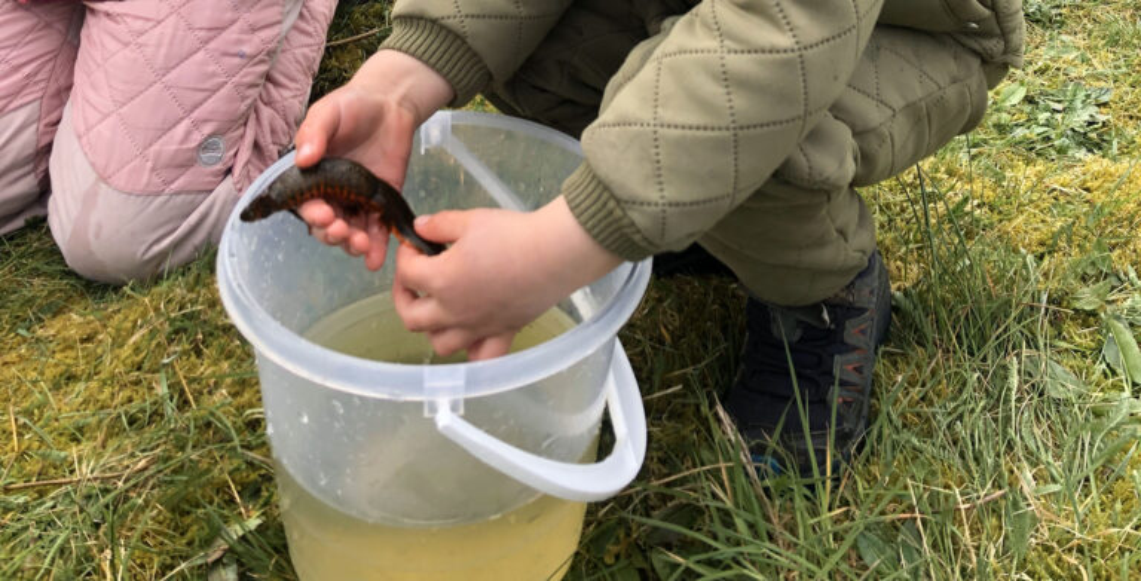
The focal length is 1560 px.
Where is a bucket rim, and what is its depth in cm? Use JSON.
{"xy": [416, 373], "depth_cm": 100.7}
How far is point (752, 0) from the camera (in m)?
1.047
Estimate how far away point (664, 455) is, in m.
1.303
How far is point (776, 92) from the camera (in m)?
1.049
